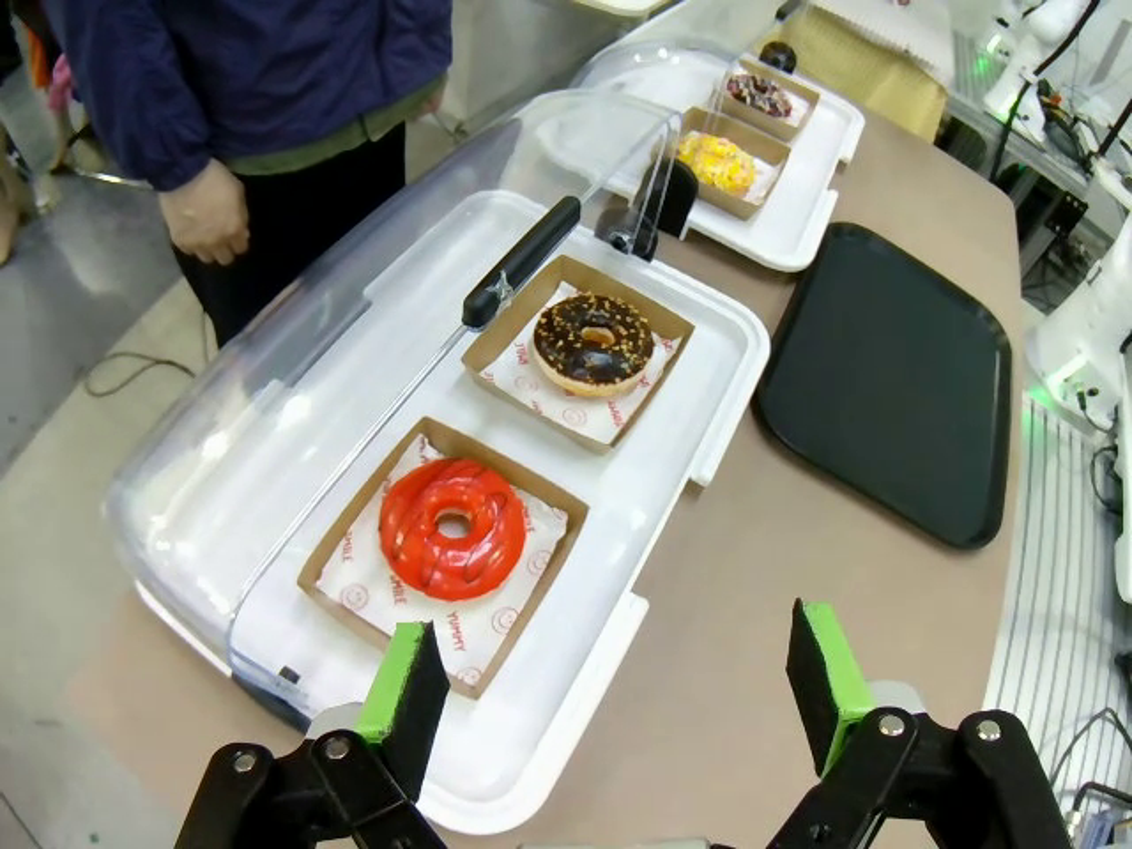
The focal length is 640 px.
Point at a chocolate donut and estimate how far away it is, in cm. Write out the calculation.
Position in the image: (591, 336)
Edges: (535, 344), (653, 344)
Size in the image = 653 - 535 = 118 px
Actual size ~ 9.2 cm
Depth = focal length * actual size / size in the image = 640 * 9.2 / 118 = 49.9 cm
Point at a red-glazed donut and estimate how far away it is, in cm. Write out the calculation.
Position in the image: (446, 566)
Edges: (386, 496), (516, 560)
Size in the image = sqrt((516 - 386)**2 + (560 - 496)**2) = 145 px
Actual size ~ 9.0 cm
Depth = focal length * actual size / size in the image = 640 * 9.0 / 145 = 39.7 cm
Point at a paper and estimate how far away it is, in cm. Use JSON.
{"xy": [517, 375], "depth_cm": 48.7}
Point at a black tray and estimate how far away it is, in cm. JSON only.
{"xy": [887, 381], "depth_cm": 55.5}
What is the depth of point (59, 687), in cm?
108.4
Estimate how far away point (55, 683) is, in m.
1.08
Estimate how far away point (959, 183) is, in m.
0.80
